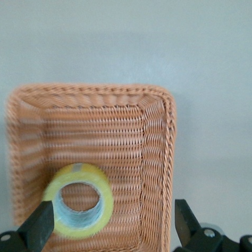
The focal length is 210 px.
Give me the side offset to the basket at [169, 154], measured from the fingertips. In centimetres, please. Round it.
Around 8 cm right.
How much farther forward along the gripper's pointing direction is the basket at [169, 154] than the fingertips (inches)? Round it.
6 in from the fingertips.
